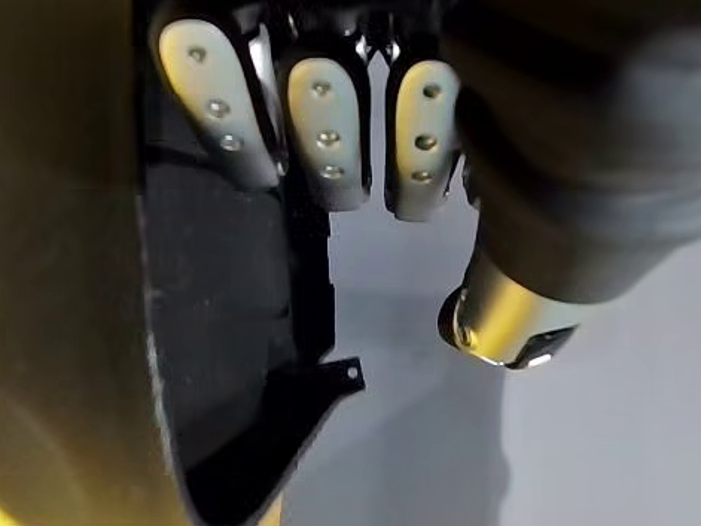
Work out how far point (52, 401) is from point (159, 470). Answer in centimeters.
Approx. 2.8 cm
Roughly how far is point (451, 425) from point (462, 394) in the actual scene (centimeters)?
Approx. 5.0 cm
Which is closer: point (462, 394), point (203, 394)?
Point (203, 394)
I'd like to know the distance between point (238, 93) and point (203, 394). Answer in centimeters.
Approx. 15.1 cm
